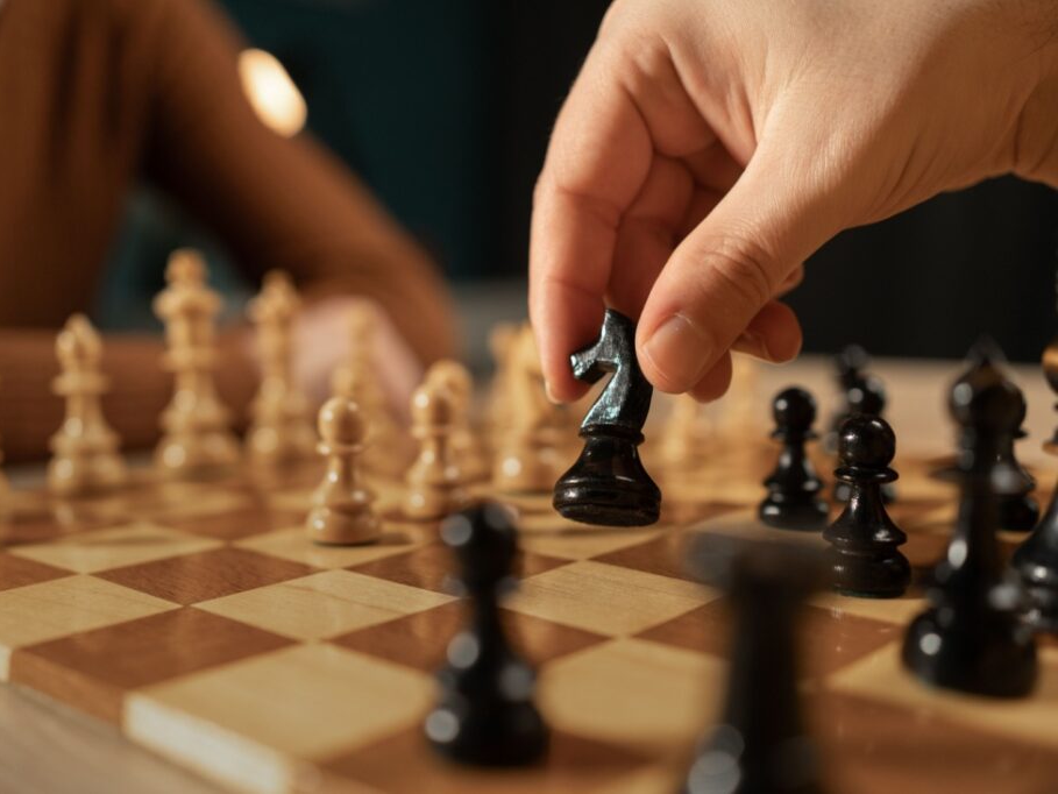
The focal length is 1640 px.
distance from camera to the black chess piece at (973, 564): 33cm.
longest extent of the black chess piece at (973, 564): 7cm.
